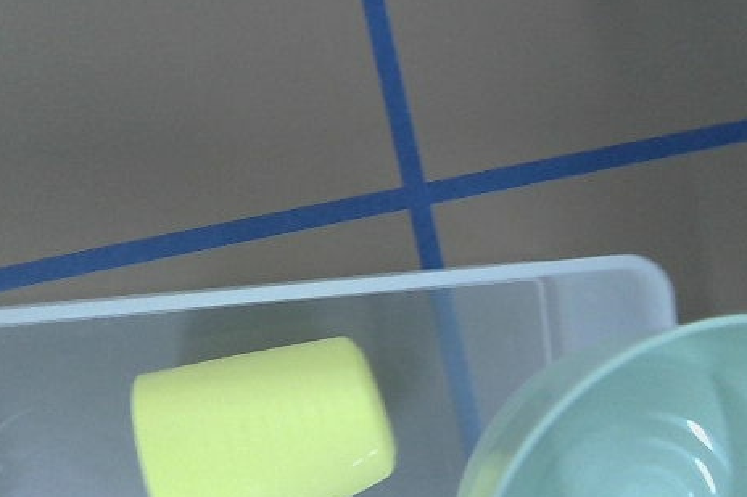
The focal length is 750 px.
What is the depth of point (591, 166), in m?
0.337
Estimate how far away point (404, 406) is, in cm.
32.9
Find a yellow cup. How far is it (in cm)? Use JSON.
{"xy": [260, 438], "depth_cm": 25.9}
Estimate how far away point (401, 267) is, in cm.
33.1
